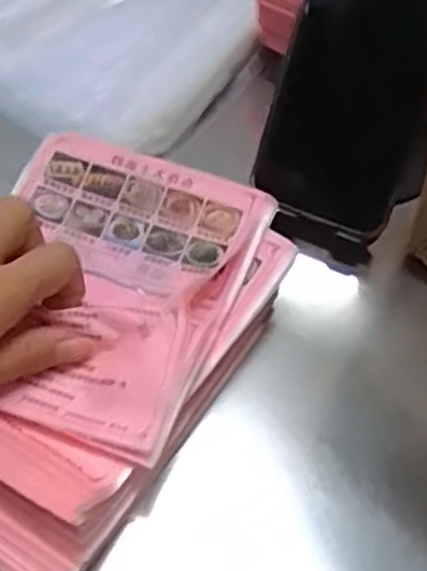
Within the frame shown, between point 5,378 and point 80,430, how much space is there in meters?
0.04

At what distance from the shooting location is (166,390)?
1.004 feet

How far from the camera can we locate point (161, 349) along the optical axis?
1.027 ft

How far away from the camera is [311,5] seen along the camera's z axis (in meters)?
0.37

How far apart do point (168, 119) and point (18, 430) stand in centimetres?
21.6

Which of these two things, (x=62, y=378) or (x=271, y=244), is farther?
(x=271, y=244)

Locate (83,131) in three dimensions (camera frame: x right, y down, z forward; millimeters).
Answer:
(-74, -87, 417)

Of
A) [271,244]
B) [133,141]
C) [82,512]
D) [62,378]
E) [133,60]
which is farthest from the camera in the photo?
[133,60]

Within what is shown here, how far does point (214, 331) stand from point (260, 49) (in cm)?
23.1

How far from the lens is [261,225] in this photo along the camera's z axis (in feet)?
1.20

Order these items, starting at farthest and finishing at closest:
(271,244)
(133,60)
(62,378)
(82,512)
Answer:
(133,60), (271,244), (62,378), (82,512)

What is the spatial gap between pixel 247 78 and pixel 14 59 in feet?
0.52

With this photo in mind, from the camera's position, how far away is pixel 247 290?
0.35 meters

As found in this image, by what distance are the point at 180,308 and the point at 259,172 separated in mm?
121

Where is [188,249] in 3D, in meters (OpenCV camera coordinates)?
(-0.012, -0.018, 0.362)

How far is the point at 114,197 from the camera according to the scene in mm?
377

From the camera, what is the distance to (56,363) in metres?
0.32

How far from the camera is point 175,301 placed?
0.33m

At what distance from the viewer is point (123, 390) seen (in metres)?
0.31

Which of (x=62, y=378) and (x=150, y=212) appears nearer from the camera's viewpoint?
(x=62, y=378)

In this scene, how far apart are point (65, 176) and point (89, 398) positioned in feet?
0.42

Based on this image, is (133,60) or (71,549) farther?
(133,60)

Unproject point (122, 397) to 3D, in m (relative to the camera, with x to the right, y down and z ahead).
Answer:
(-0.038, 0.046, 0.307)
